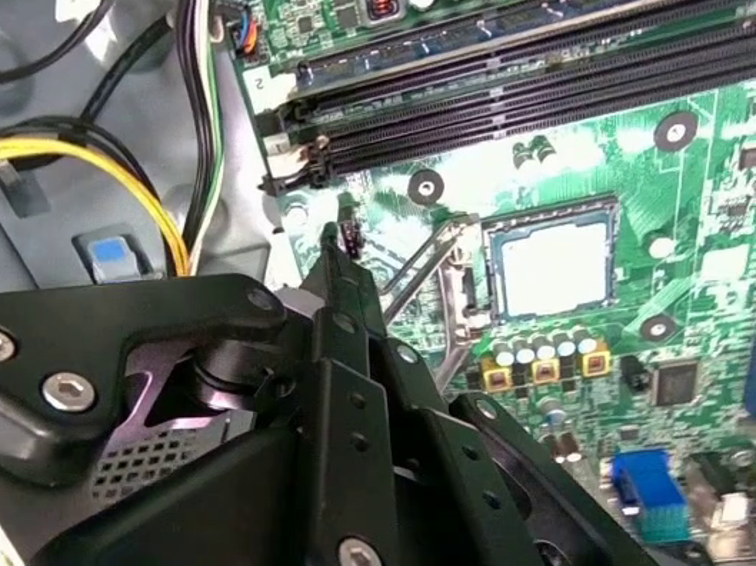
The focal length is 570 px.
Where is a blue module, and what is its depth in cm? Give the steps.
Pixel: (652, 498)
Opposite edges: (622, 508), (678, 487)
Span in pixels = √((678 − 622)² + (508 − 487)²) = 60 px
Actual span ≈ 2.4 cm
Distance = focal length × actual span ÷ span in pixels = 570 × 2.4 ÷ 60 = 22.8 cm
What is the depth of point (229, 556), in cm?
6.6
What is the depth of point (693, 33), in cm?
15.2
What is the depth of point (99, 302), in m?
0.092
